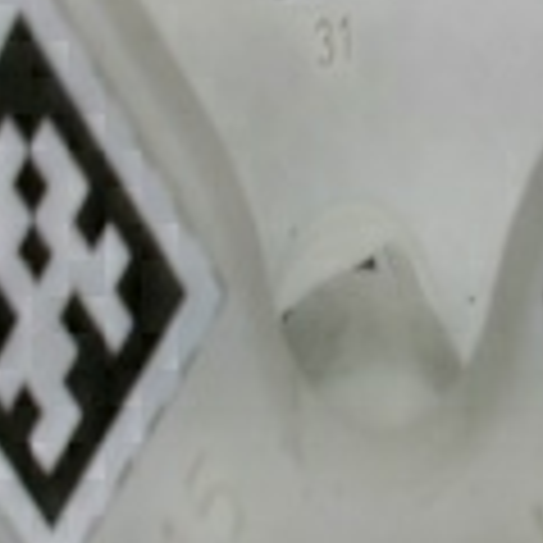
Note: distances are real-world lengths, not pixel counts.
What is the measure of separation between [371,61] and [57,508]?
0.389ft

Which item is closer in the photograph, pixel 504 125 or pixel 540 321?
pixel 540 321

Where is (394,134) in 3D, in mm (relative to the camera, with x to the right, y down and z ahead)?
(30, -19, 172)

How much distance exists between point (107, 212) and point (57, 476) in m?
0.015

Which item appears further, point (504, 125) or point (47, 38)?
point (504, 125)

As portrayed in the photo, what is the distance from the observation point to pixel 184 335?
2.56 inches

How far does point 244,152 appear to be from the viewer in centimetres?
17.6

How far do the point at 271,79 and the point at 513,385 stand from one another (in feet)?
0.382

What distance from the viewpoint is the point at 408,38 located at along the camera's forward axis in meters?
0.170

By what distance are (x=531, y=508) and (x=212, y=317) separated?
31 millimetres

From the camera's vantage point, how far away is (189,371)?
6.5cm

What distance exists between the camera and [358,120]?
6.79 inches

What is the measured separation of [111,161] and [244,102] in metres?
0.113

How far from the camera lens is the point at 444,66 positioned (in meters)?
0.170

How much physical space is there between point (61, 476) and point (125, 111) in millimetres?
20

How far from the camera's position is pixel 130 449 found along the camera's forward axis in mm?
67

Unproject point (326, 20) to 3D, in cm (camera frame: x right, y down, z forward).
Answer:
(1.3, -3.3, 17.1)

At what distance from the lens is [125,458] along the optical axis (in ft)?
0.220

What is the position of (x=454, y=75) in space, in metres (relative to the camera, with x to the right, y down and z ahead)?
(0.043, -0.026, 0.170)

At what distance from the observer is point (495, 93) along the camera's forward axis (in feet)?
0.555

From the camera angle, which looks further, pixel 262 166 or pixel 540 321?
pixel 262 166
